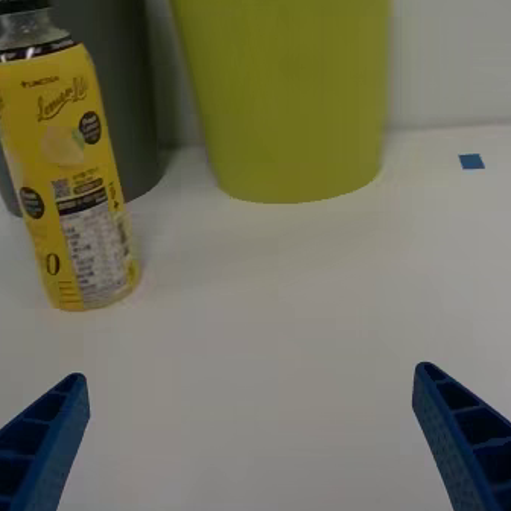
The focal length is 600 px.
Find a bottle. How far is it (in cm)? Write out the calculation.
Pixel: (44, 98)
Endpoints: (4, 151), (107, 125)
Apparent size = √((107 - 4)² + (151 - 125)²) = 106 px
Actual size ≈ 6.1 cm
Depth = focal length · actual size / apparent size = 600 · 6.1 / 106 = 34.5 cm
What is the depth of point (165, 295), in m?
0.395
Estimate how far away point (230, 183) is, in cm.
53.0
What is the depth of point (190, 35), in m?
0.475
